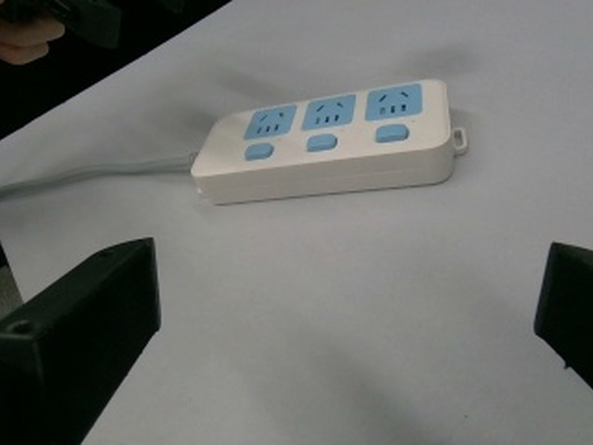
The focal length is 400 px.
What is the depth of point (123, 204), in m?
0.320
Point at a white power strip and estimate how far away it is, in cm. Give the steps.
Pixel: (369, 139)
Edge pixels: (191, 172), (451, 128)
Size in the image = √((451 - 191)² + (172 - 128)²) = 264 px
Real size ≈ 16.1 cm
Depth = focal length × real size / size in the image = 400 × 16.1 / 264 = 24.4 cm
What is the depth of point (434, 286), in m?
0.190
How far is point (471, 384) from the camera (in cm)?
15.8
